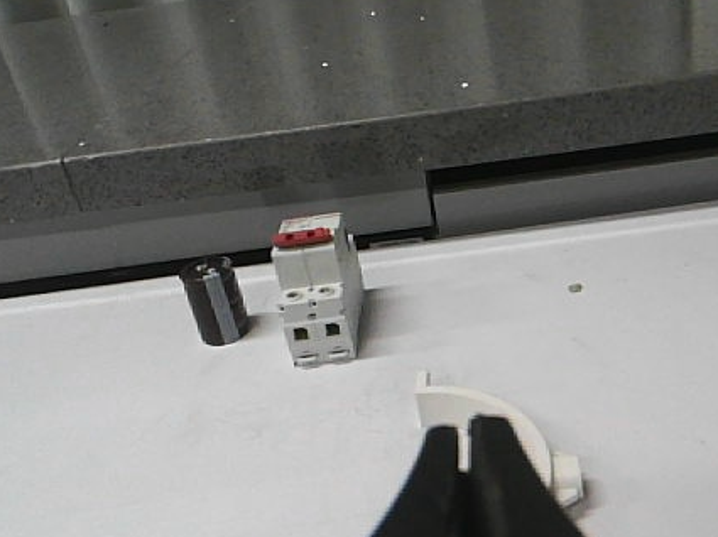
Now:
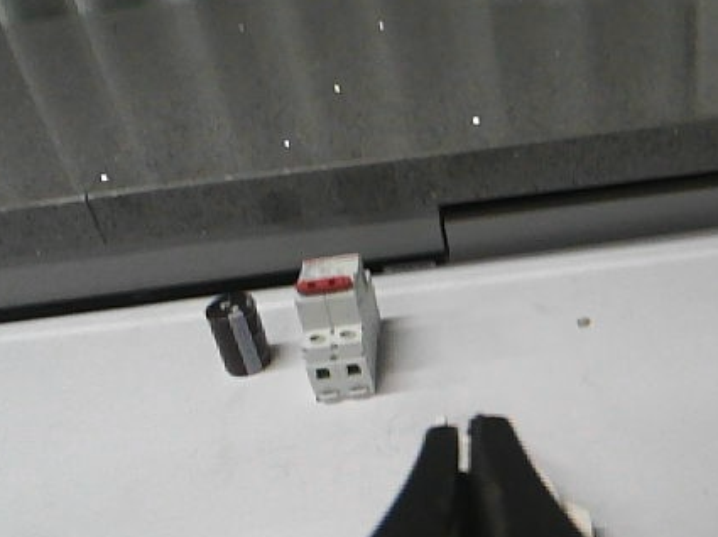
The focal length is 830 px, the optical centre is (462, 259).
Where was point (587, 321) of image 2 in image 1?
[578, 287]
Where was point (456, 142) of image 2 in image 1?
[444, 103]
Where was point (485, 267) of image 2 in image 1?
[475, 238]
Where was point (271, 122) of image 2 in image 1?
[255, 94]
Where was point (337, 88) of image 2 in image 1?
[324, 65]
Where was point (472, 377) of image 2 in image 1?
[458, 340]
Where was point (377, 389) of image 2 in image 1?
[358, 353]
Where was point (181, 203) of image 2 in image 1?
[158, 168]
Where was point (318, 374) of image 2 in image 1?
[296, 334]
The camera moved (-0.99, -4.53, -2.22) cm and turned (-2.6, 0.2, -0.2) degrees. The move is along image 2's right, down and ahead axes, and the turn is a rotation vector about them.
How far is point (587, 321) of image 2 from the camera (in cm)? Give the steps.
Same point in image 1: (578, 287)
Lens distortion: small
With the camera's turn undone = (578, 287) rotated by (2.6, -0.2, 0.2) degrees = (575, 250)
Shift in y = 250 - 321 = -71 px
Pixels from centre = 250 - 259 = -9 px
Depth = (focal length * move down - pixels from centre * move ahead) / shift = (830 * (-4.53) - (-9) * (-2.22)) / (-71) = (-3759.9 - 19.98) / (-71) = -3779.88 / (-71) = 53.2 cm
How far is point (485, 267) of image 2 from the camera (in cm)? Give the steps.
Same point in image 1: (475, 238)
Lens distortion: small
With the camera's turn undone = (475, 238) rotated by (2.6, -0.2, 0.2) degrees = (472, 200)
Shift in y = 200 - 267 = -67 px
Pixels from centre = 200 - 259 = -59 px
Depth = (focal length * move down - pixels from centre * move ahead) / shift = (830 * (-4.53) - (-59) * (-2.22)) / (-67) = (-3759.9 - 130.98) / (-67) = -3890.88 / (-67) = 58.1 cm
